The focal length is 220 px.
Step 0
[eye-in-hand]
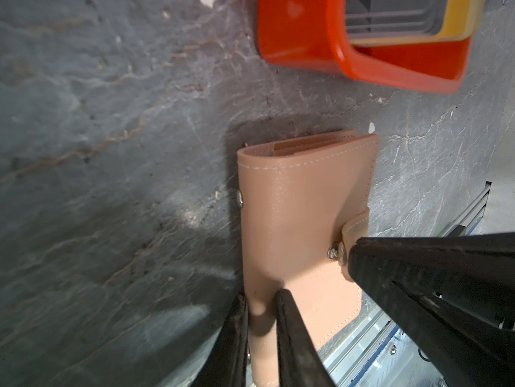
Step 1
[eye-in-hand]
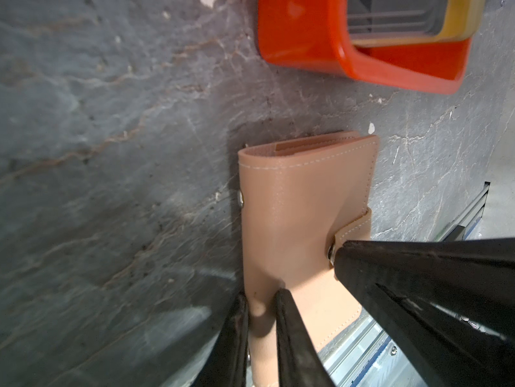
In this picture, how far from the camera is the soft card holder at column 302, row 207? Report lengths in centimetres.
Approx. 8.2 cm

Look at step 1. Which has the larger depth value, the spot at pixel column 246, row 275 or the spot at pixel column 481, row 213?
The spot at pixel column 481, row 213

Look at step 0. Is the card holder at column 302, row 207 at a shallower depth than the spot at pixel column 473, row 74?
Yes

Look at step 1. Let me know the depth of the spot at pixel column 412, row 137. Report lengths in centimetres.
Approx. 17.1 cm

